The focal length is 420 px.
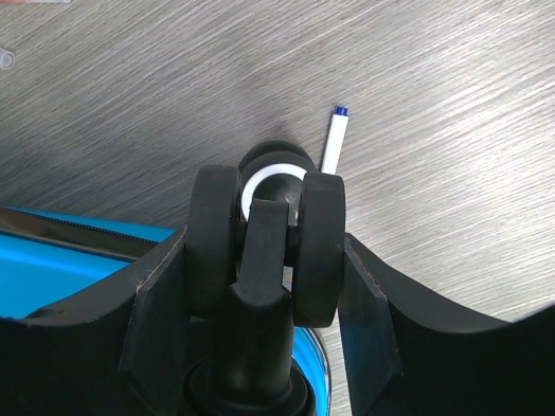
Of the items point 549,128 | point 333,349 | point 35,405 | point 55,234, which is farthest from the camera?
point 333,349

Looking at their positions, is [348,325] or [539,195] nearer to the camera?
[348,325]

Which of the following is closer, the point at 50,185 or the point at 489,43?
the point at 489,43

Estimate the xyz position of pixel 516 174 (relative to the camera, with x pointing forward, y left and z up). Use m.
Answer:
(0.265, -0.153, 0.022)

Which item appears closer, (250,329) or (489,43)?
(250,329)

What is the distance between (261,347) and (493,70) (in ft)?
0.742

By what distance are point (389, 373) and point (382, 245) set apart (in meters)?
0.214

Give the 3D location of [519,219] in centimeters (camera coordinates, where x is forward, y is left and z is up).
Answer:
(27.4, -16.0, -0.8)

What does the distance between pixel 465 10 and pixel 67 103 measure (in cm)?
26.9

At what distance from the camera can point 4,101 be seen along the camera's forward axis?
0.961 feet

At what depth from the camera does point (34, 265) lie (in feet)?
0.667

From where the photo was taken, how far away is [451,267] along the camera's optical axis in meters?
0.290

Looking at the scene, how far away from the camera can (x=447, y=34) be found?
24.6 centimetres

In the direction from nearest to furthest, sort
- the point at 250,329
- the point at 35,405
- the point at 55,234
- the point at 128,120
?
the point at 35,405 < the point at 250,329 < the point at 55,234 < the point at 128,120

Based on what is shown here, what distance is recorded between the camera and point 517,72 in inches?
9.74

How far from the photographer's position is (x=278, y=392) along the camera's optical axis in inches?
4.75

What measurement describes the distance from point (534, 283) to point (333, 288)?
0.230m

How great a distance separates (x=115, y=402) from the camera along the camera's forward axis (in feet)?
0.249

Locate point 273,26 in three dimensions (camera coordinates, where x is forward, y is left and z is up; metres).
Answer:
(0.256, 0.002, 0.114)

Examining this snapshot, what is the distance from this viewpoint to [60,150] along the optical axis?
29.9 cm

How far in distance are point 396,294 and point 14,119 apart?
31.2 centimetres

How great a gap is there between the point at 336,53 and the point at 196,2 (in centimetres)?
9.5

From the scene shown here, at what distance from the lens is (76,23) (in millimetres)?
270
